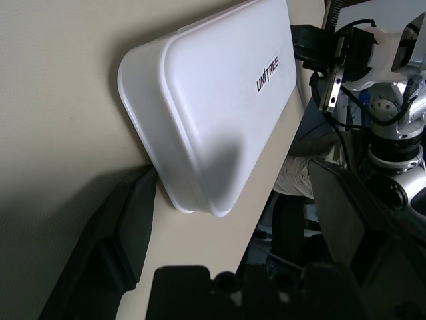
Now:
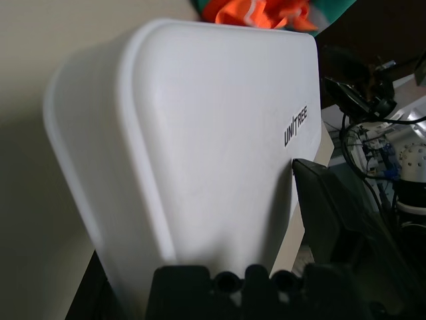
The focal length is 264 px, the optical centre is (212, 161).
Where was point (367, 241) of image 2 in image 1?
on the gripper
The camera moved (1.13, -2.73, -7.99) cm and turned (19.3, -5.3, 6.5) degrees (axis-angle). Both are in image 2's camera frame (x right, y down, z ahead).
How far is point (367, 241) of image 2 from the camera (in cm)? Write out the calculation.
Match in image 1: it moves with the camera, so can't triangulate
Estimated depth ~ 7.5 cm
